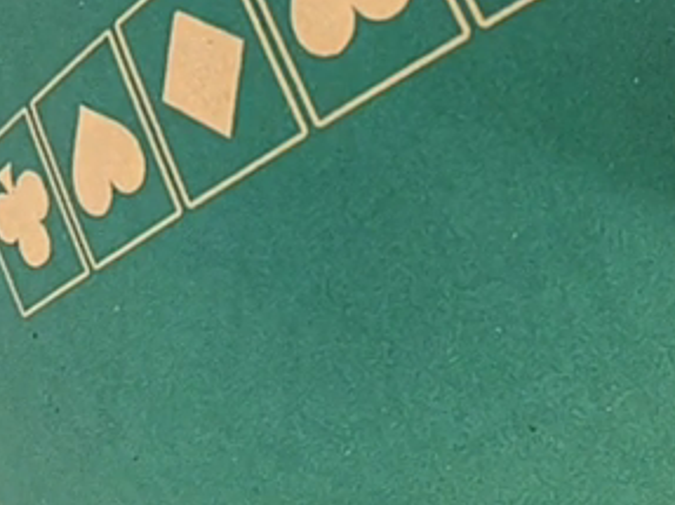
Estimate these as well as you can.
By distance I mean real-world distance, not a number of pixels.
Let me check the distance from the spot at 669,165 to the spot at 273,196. 9.2 centimetres
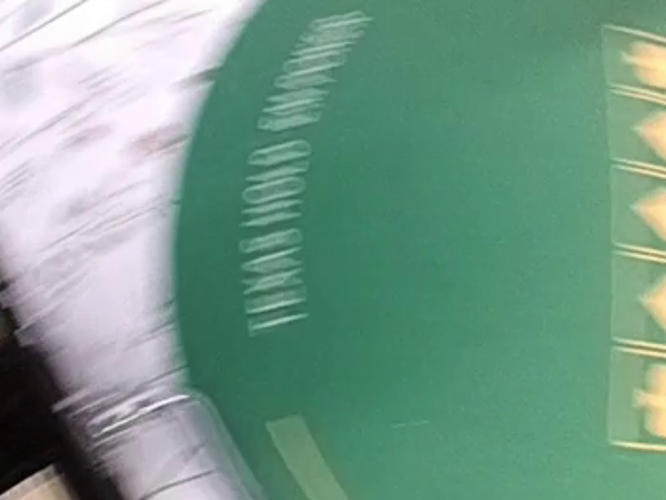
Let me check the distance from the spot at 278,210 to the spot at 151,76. 10.1 centimetres
